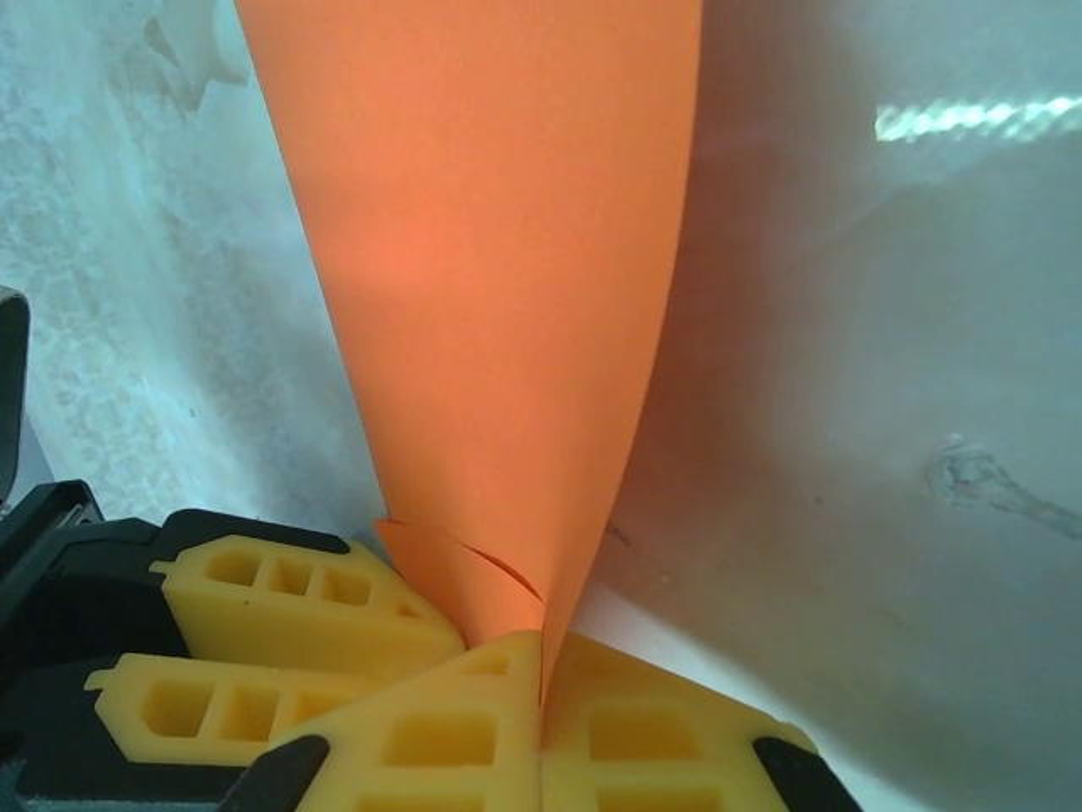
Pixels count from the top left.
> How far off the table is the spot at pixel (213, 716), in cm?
About 4.9 cm
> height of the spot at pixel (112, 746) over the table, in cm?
About 6.2 cm
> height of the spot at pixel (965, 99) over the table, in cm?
About 0.0 cm
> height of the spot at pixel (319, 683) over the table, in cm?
About 3.2 cm
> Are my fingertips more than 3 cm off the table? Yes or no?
No
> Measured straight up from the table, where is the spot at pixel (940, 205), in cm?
About 0.0 cm
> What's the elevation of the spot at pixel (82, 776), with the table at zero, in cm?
About 6.6 cm
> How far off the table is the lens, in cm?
About 6.6 cm
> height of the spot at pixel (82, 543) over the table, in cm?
About 5.1 cm
